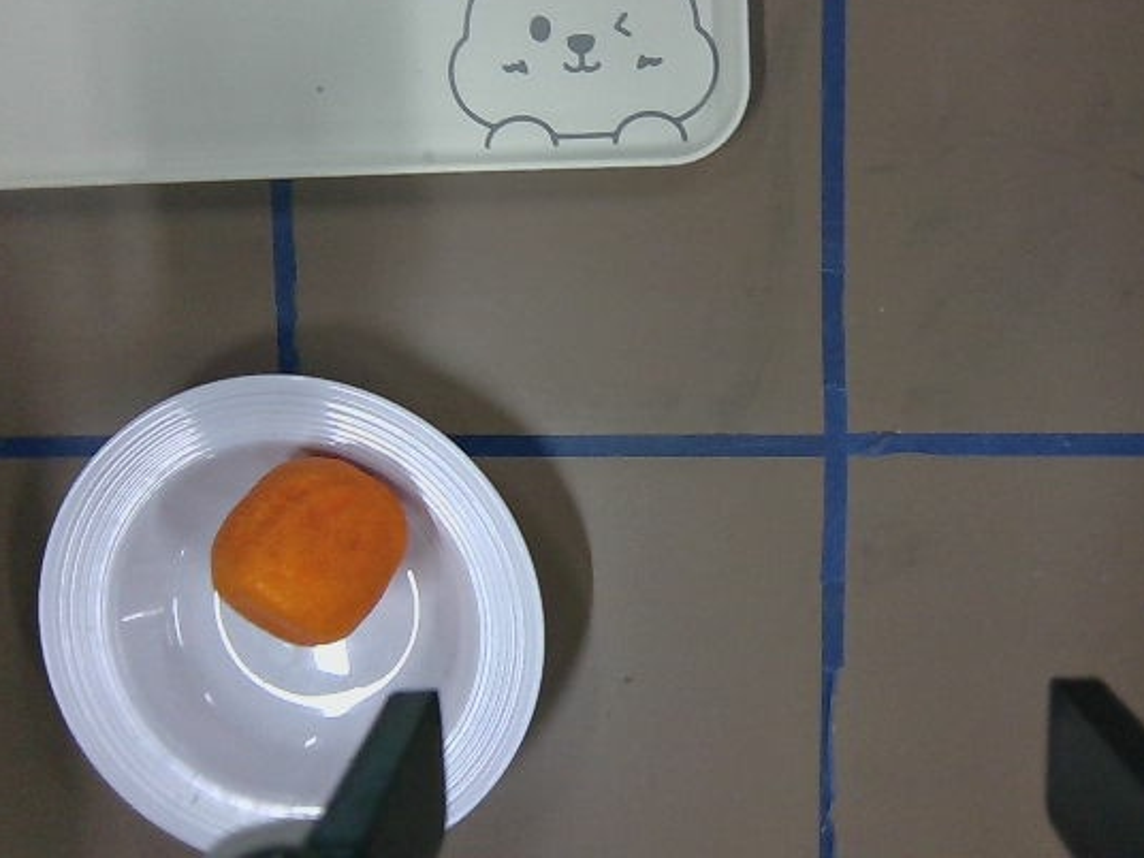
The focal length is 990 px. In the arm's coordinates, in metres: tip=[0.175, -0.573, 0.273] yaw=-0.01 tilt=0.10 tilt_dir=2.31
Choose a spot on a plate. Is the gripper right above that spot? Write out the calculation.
Plate: pixel (481, 560)
Where the gripper would land: (738, 451)
Error right in the picture ≈ -0.111 m
Error up in the picture ≈ -0.041 m
Picture right, in the arm's axes = (cos(yaw), sin(yaw)) = (cos(-0.01), sin(-0.01)) = (1.000, -0.010)
Picture up, in the arm's axes = (-sin(yaw), cos(yaw)) = (0.010, 1.000)
Move = error right × picture right + error up × picture up = -0.111 × (1.000, -0.010) + (-0.041) × (0.010, 1.000) = (-0.111, -0.040) m
New position = tip + move = (0.175, -0.573) + (-0.111, -0.040) = (0.064, -0.613) m
Distance to move = √((-0.111)² + (-0.040)²) = 0.118 m
Lined up (within 0.02 m)? 0.118 ≥ 0.02, so no
